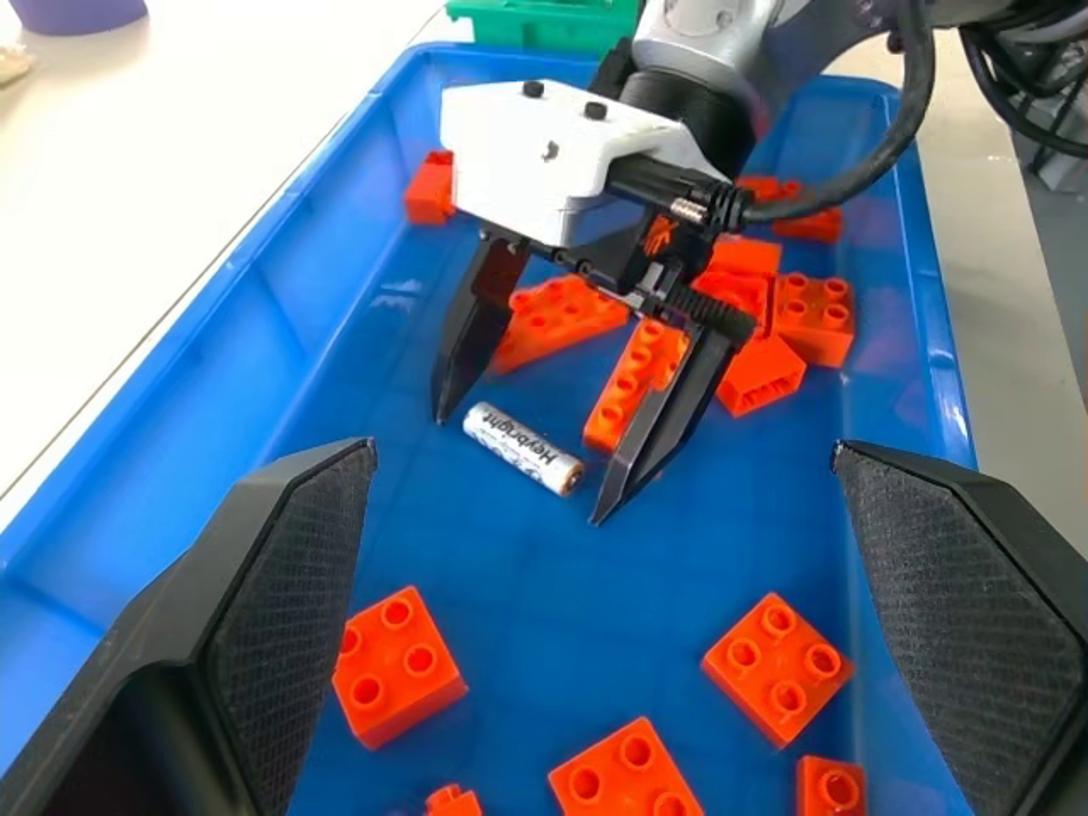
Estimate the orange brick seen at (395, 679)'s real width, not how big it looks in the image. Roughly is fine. About 3 cm.
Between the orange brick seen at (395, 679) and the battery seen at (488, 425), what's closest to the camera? The orange brick, it seems.
